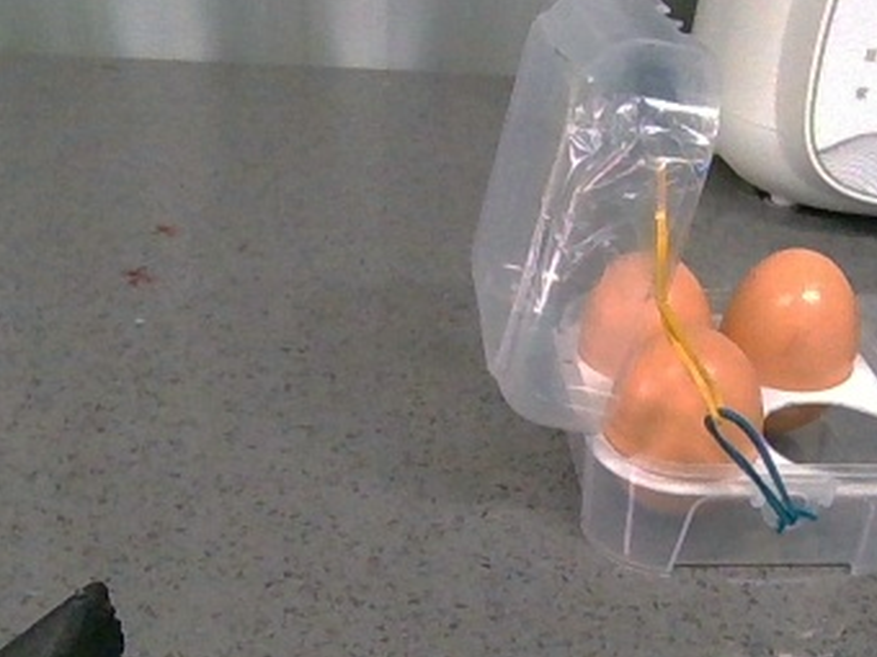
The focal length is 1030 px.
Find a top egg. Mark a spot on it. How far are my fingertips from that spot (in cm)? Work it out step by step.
Where the fingertips would meet: pixel (537, 624), depth ≈ 10.2 cm
Top egg: pixel (795, 315), depth ≈ 29.6 cm
Ahead = object depth − fingertip depth = 29.6 − 10.2 = 19.4 cm
Right of the fingertips ≈ 9.1 cm
Down from the fingertips ≈ -4.8 cm
Straight-line distance = √(ahead² + right² + down²) = √(19.4² + 9.1² + (-4.8)²) = 22.0 cm
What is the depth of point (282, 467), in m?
0.313
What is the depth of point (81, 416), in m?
0.334
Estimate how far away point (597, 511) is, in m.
0.278
